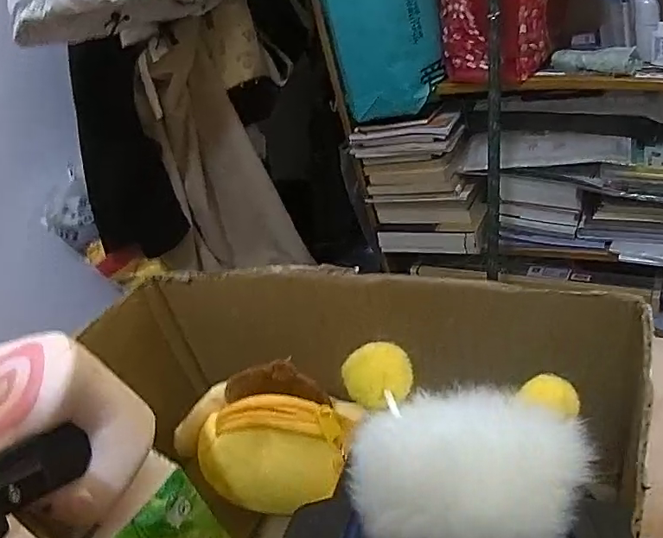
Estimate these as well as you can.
Operator: Of point [127, 202] and the fluffy white toy at pixel [471, 485], which is a longer way from the camera?
Robot: point [127, 202]
Operator: Could you estimate how much farther point [156, 382] is from the camera than point [91, 404]?
Robot: 4.8 inches
Operator: depth from camera for point [162, 205]
Robot: 40.4 inches
Operator: Let me check the distance from the fluffy white toy at pixel [471, 485] to point [552, 110].
Robot: 34.7 inches
Operator: Next: depth of point [552, 110] minus depth of point [338, 529].
Robot: 29.1 inches
Operator: What distance separates point [338, 529] from point [91, 404]?
Robot: 4.4 inches
